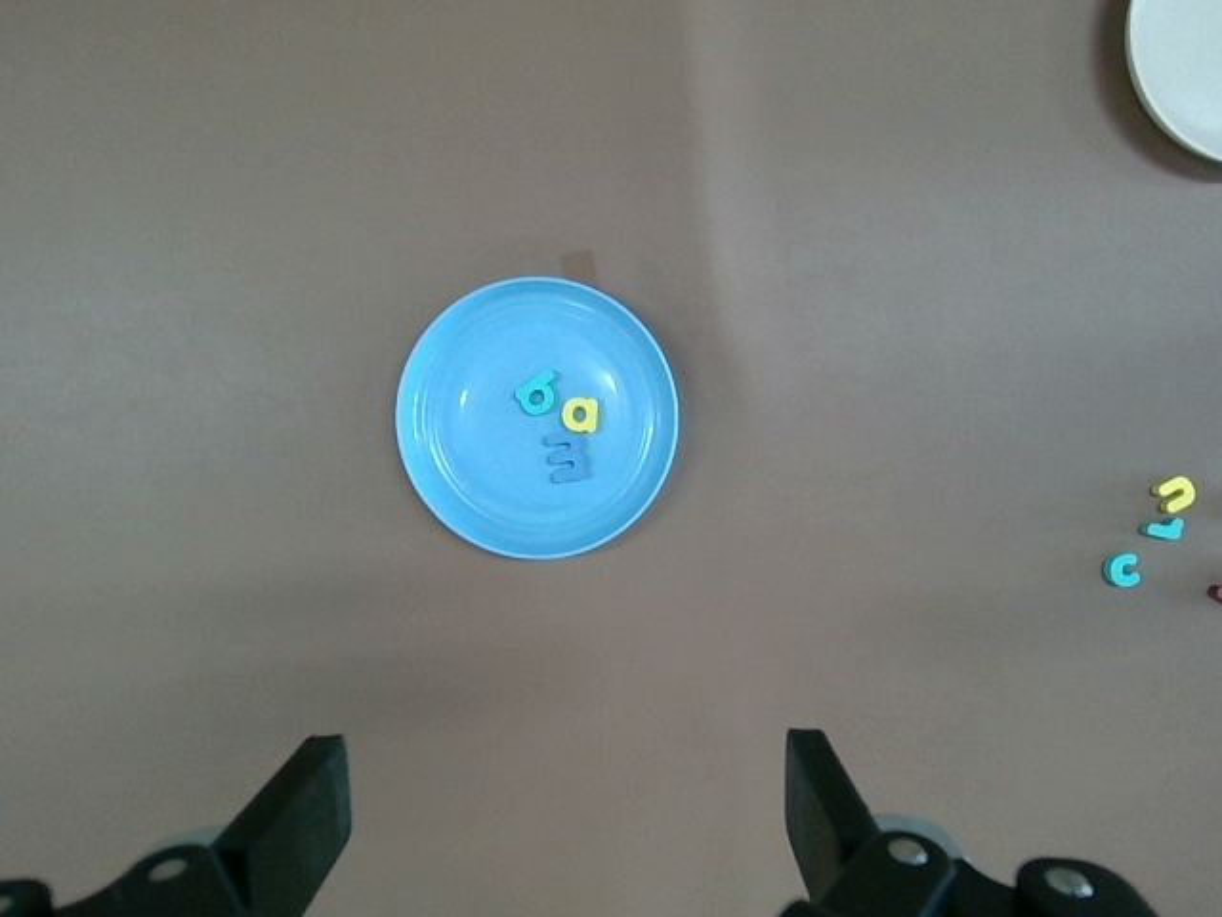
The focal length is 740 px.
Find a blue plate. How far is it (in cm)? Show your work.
Location: (520, 495)
Edges: (536, 277), (536, 558)
Size in pixels = 558 - 277 = 281 px
Physical size ≈ 19.8 cm
Depth = focal length × physical size / size in pixels = 740 × 19.8 / 281 = 52.1 cm
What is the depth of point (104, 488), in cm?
54.0
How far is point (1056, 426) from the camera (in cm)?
54.9
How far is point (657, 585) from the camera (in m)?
0.551
